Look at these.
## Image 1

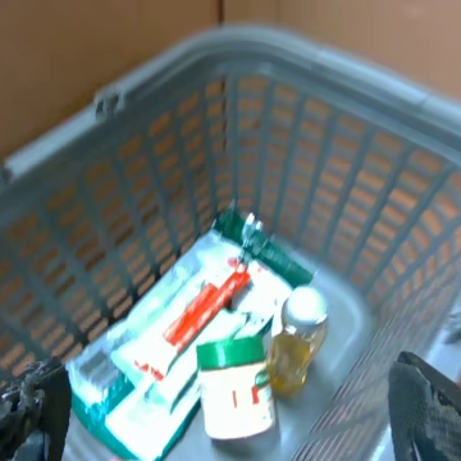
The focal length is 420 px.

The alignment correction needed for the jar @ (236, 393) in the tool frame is 0.5 centimetres right and 20.0 centimetres down.
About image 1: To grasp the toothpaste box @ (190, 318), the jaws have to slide left.
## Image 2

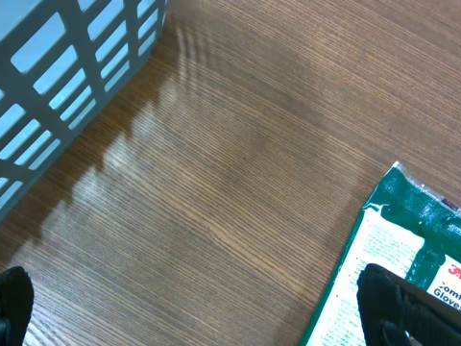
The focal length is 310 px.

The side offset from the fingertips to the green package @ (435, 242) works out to 19.9 centimetres right.
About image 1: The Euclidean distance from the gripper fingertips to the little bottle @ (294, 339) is 26.4 centimetres.
